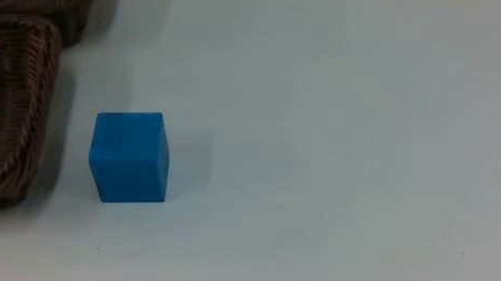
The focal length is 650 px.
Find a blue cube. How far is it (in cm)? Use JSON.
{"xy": [129, 157], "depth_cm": 46.4}
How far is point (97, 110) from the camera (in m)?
0.568
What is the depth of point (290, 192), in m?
0.506
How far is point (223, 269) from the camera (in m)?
0.461
